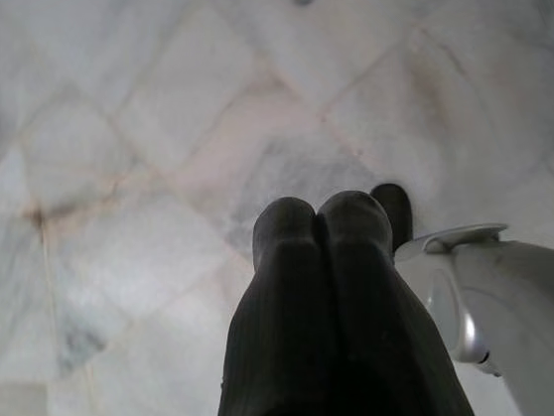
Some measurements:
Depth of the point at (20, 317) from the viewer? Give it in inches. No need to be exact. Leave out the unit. 29
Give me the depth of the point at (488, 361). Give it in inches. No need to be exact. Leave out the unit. 9
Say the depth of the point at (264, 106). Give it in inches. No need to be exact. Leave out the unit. 25
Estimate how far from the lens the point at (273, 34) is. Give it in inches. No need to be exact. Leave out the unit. 24
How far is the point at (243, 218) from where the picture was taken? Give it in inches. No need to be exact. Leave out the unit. 26
